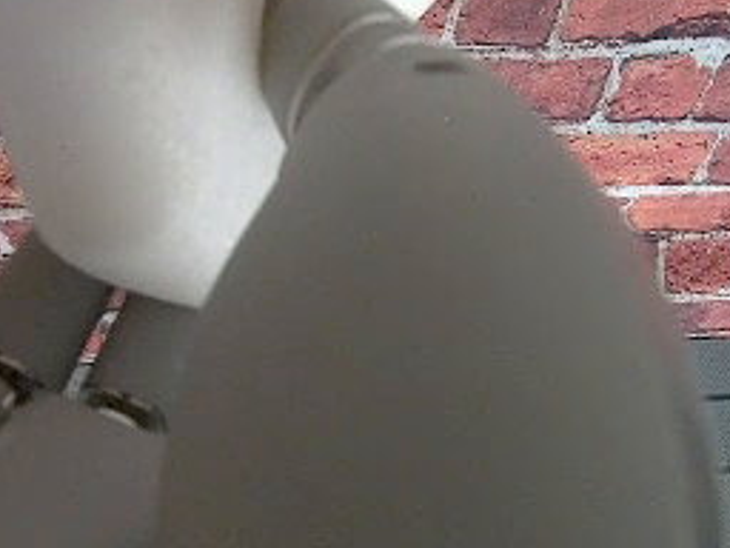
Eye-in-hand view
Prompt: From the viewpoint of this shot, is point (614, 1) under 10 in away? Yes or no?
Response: no

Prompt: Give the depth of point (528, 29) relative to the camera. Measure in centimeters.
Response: The depth is 56.2 cm.

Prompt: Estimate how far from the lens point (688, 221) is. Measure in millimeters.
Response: About 736 mm.

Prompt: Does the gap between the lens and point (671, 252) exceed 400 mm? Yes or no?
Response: yes

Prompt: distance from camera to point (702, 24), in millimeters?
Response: I'd say 588 mm.

